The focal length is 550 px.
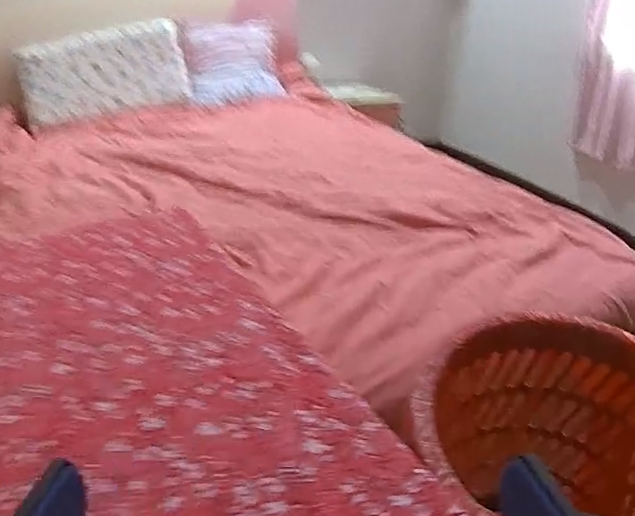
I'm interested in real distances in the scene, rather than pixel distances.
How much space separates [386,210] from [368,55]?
186.9cm

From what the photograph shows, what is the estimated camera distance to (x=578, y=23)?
2.369m

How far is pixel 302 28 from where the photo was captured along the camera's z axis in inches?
101.77

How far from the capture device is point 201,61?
85.19 inches

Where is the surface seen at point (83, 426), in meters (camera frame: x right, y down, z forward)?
(-0.141, 0.099, 0.299)

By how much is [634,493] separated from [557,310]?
0.558 metres

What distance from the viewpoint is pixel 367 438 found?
308 mm

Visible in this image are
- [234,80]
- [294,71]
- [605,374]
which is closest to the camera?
[605,374]

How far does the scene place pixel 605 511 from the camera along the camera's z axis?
442 millimetres

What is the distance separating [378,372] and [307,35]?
7.447 feet

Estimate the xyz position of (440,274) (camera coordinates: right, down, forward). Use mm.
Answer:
(225, 27, 992)

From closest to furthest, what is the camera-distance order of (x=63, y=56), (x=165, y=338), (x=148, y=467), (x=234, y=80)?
(x=148, y=467) < (x=165, y=338) < (x=63, y=56) < (x=234, y=80)

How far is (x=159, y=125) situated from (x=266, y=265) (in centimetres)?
109.0

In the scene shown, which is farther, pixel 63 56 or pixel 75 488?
pixel 63 56

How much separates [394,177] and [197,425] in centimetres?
127.0

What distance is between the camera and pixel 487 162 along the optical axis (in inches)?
122.10

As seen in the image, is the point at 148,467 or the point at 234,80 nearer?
the point at 148,467

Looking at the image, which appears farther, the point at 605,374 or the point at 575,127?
the point at 575,127

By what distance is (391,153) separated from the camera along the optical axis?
5.563 feet

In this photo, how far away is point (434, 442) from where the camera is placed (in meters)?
0.321

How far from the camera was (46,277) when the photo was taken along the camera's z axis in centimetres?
45.0

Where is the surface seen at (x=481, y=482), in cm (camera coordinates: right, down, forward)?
(17.1, 22.6, 51.3)

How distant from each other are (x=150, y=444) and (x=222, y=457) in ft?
0.140
